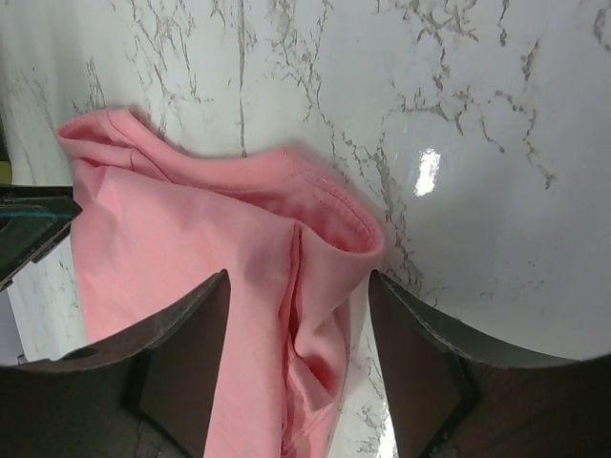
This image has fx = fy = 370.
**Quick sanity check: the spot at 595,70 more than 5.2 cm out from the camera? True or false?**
true

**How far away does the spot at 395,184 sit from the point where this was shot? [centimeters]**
around 13.7 cm

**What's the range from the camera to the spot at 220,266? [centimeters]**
around 17.8 cm

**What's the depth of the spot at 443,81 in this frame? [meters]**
around 0.118 m

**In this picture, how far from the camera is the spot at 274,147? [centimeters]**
around 16.9 cm

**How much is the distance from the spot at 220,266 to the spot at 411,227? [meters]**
around 0.091 m

